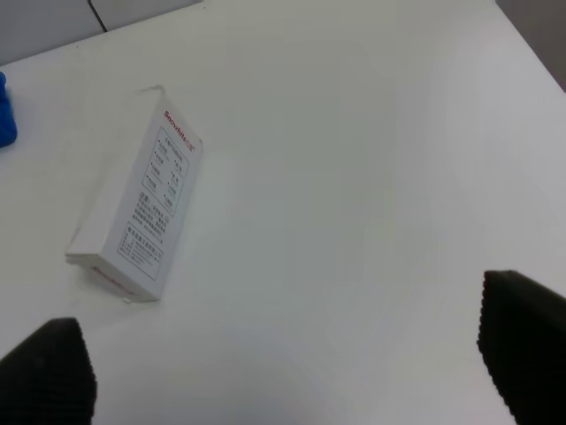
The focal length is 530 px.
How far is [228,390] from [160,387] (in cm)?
4.7

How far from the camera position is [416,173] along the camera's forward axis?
41.9 cm

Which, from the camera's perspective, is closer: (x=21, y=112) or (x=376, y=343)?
(x=376, y=343)

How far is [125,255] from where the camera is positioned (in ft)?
1.190

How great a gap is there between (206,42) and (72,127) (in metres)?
0.169

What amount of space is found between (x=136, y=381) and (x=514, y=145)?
1.076 ft

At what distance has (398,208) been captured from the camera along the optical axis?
402 mm

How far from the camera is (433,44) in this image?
0.501 metres

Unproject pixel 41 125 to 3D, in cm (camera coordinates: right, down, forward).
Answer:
(-25.1, -9.4, 56.4)

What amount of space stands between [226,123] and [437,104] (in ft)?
0.618

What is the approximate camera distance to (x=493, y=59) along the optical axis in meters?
0.475

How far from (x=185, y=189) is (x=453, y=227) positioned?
21.3cm

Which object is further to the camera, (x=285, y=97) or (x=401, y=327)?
(x=285, y=97)

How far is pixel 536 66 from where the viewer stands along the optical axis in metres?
0.461

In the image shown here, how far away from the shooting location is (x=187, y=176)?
1.466 feet

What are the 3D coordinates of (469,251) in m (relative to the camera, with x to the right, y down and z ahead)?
(0.130, 0.025, 0.371)

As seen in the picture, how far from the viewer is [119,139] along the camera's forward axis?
393 mm

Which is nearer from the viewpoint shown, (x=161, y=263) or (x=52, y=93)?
(x=161, y=263)

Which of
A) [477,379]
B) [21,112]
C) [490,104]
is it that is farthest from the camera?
[21,112]

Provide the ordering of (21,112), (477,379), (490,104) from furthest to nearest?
(21,112)
(490,104)
(477,379)

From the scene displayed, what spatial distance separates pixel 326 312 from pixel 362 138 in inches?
6.36

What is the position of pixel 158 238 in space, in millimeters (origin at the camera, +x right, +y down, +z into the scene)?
(-91, 17, 400)

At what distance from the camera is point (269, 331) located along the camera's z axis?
365 millimetres
